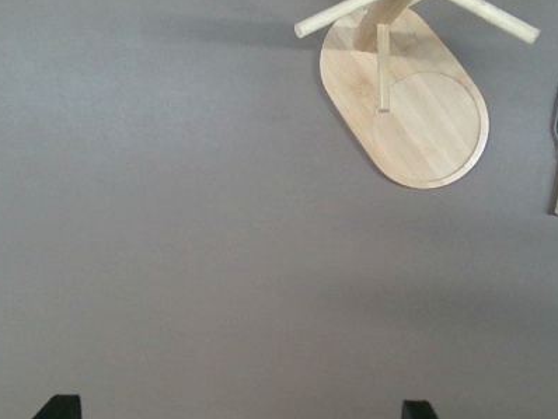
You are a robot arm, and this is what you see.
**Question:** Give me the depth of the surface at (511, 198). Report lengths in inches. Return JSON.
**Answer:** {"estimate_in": 24.3}

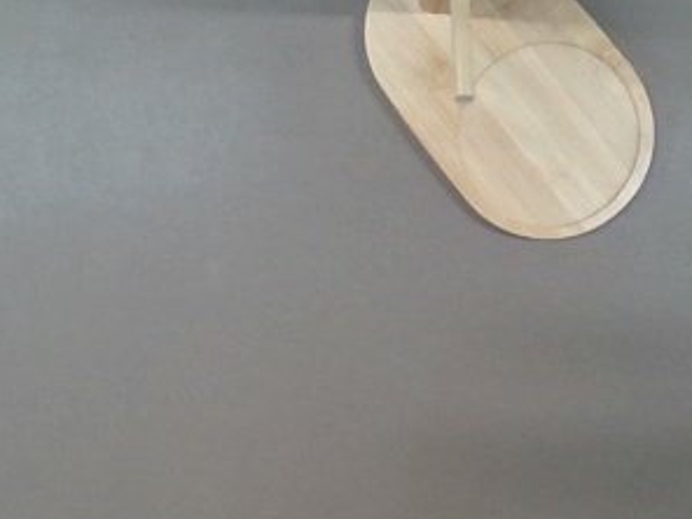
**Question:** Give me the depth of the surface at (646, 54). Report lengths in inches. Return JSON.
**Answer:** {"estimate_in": 23.7}

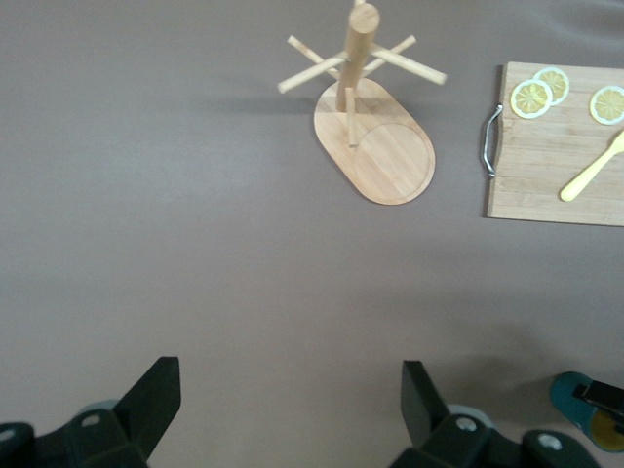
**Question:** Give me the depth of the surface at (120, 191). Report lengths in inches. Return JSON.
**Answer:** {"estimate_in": 24.1}

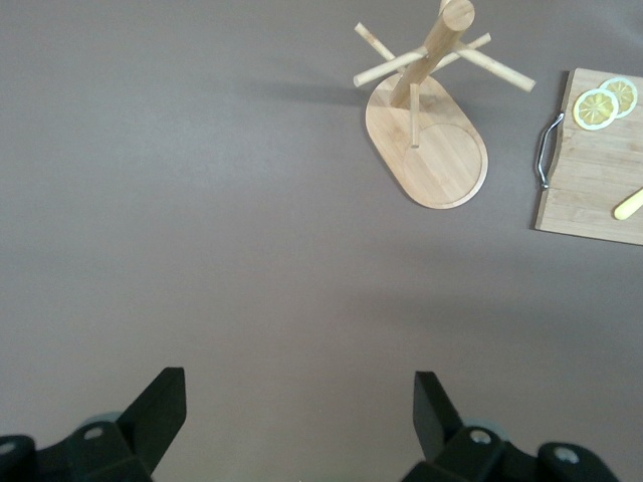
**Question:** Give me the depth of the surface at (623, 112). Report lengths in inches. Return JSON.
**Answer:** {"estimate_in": 22.2}

